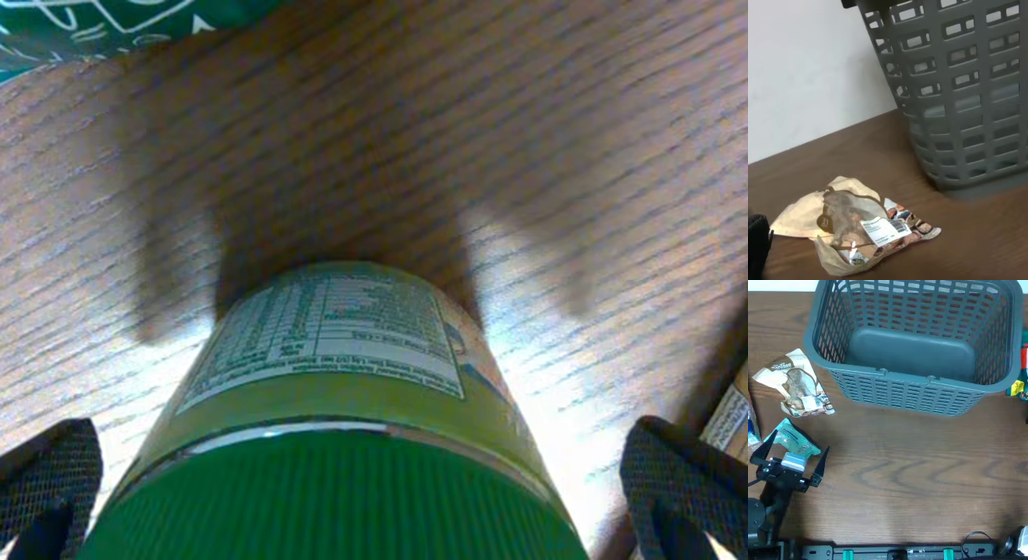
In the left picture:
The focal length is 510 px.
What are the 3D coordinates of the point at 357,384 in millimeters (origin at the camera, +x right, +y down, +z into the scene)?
(-2, 14, 66)

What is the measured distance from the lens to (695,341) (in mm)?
121

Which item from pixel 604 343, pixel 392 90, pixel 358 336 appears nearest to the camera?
pixel 358 336

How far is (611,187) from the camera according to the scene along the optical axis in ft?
0.352

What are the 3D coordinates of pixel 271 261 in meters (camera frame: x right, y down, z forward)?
(-0.023, -0.004, 0.112)

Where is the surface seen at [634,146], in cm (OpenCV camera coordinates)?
(5.4, -2.8, 10.4)

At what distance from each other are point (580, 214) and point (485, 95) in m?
0.033

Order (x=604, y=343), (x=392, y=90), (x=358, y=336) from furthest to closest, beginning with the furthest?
(x=604, y=343) → (x=392, y=90) → (x=358, y=336)

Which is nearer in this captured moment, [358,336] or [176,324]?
[358,336]

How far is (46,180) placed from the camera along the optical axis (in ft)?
0.343

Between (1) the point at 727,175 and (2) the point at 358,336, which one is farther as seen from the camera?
(1) the point at 727,175

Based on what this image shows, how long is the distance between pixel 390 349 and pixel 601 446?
8.6 centimetres

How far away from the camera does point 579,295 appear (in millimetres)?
116

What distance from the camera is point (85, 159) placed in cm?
10.3

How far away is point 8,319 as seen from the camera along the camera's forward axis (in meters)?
0.116

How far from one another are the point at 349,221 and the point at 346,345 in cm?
4.1

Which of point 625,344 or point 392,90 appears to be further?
point 625,344

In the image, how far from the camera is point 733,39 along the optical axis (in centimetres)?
9.8

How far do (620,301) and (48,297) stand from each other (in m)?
0.131

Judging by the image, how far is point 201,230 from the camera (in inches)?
4.30

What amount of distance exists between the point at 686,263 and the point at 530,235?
37 mm

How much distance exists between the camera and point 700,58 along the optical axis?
9.9 cm

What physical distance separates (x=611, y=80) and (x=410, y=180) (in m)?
0.044
